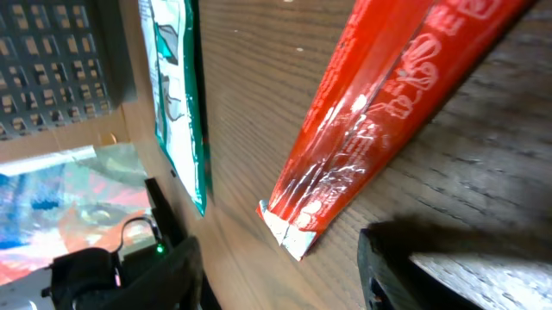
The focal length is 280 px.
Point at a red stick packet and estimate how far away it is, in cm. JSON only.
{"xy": [412, 43], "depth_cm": 5.7}
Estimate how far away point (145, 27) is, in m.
0.244
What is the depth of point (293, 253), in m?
0.120
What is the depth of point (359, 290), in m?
0.104
